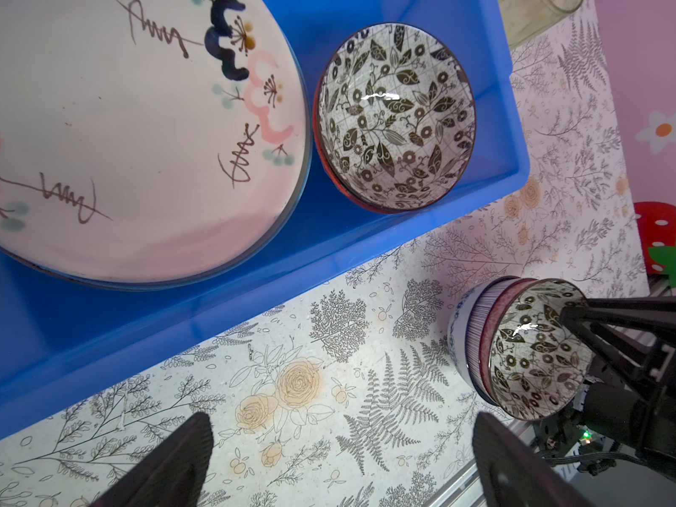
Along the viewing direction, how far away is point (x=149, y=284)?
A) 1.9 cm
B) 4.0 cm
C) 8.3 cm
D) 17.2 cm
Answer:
D)
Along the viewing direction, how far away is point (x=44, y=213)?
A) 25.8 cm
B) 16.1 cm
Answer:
B)
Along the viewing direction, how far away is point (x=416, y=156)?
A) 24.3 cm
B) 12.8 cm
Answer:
A)
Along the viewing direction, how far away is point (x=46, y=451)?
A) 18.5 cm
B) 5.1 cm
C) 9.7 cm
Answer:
A)
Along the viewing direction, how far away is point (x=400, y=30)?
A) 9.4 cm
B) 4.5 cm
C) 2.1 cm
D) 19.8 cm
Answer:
D)
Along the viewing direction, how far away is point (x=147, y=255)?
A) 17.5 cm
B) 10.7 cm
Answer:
A)
